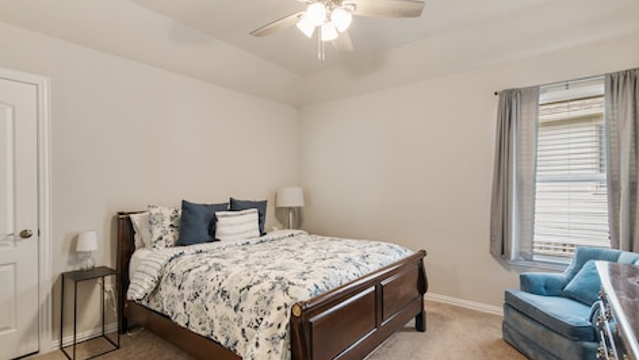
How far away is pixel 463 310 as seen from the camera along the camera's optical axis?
3281 millimetres

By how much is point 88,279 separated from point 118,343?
0.60 metres

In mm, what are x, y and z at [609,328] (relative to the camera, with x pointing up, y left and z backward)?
(-623, -1219, -1272)

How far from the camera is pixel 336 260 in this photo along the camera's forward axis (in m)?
2.38

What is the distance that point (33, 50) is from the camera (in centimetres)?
276

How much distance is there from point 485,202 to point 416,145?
994 mm

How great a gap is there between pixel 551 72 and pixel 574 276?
186 cm

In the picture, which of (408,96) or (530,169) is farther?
(408,96)

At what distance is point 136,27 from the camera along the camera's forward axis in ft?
9.87

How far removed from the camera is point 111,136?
3.14 metres

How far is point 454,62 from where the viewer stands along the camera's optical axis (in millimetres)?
3410

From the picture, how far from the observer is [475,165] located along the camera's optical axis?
336 cm

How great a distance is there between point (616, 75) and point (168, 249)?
406cm

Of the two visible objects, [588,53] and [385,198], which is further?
[385,198]

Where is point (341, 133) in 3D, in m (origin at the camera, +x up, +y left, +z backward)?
(0.63, -0.32, -4.47)

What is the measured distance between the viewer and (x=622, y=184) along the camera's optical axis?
2524mm

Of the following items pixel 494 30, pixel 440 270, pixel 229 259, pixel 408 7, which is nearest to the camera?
pixel 408 7

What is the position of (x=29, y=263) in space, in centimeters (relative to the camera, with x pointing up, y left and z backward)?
(-66, 227, -267)

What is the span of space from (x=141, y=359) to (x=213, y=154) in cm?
220

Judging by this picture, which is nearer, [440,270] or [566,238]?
[566,238]

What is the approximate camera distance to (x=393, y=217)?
396cm

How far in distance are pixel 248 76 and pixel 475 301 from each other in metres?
3.64

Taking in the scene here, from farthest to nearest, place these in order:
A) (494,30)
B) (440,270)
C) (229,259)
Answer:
(440,270) > (494,30) > (229,259)
